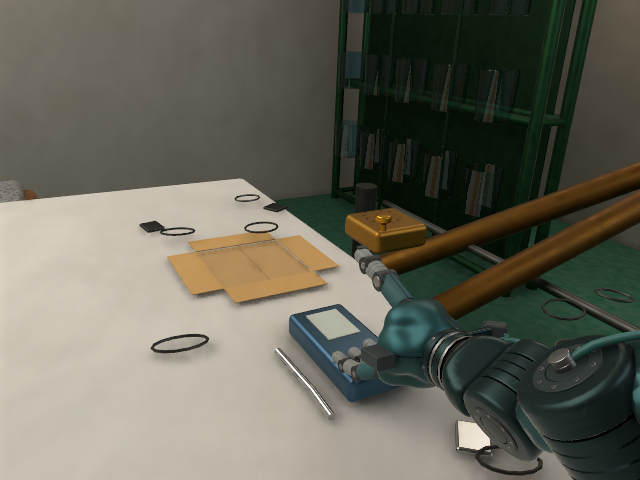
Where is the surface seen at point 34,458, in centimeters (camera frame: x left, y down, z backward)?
(29.5, 22.6, -56.0)

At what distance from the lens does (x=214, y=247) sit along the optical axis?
1072mm

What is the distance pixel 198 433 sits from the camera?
0.602m

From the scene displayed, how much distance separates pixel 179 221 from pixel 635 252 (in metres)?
2.802

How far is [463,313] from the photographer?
3.802ft

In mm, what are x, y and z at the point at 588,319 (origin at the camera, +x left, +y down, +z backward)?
(-1157, 343, -2334)

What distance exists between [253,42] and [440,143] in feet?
4.208

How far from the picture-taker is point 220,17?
312.7 centimetres

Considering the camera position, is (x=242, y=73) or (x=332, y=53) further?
(x=332, y=53)

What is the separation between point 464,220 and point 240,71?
160.5cm

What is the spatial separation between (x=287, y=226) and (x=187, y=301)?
38.7cm

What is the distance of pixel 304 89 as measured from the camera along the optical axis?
353.2 centimetres

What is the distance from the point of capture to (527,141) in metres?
2.241

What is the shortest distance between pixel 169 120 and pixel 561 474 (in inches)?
118.81

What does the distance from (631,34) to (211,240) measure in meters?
2.894

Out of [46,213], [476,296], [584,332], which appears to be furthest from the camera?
[584,332]

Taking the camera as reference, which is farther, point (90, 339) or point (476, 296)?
point (476, 296)

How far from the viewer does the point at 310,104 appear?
3.590 m

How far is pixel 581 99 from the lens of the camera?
128.99 inches

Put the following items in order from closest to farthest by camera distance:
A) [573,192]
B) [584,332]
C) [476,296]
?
[476,296] → [573,192] → [584,332]

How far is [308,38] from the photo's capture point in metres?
3.423

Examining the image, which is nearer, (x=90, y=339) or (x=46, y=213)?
(x=90, y=339)

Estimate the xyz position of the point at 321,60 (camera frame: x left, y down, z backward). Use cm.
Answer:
(-1.0, -116.6, -351.7)
